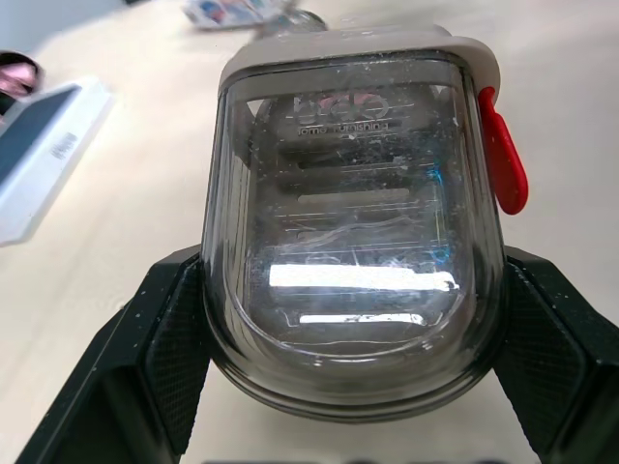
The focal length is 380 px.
Query: Find the depth of the spot at (20,135). No need to be exact.
Result: Estimated at 30 cm.
Query: Compared to the spot at (179,440), how much farther from the lens is the red latch at (505,156)? No need to be exact.
Result: It's 2 cm farther away.
Query: Depth estimate for the spot at (290,216), please. No need to be exact.
Result: That's 8 cm.
Query: Depth of the spot at (19,217) from the viewer? No need to be exact.
Result: Somewhere near 27 cm.
